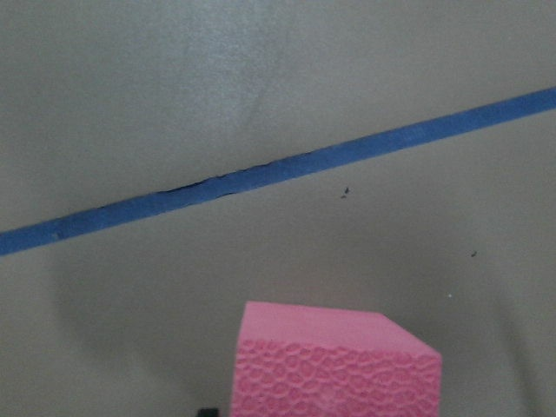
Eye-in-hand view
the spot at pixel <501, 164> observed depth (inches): 7
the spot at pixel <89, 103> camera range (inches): 7
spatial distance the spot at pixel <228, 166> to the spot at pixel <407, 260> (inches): 4
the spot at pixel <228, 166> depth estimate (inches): 7
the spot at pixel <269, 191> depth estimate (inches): 7
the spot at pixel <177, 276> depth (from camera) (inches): 7
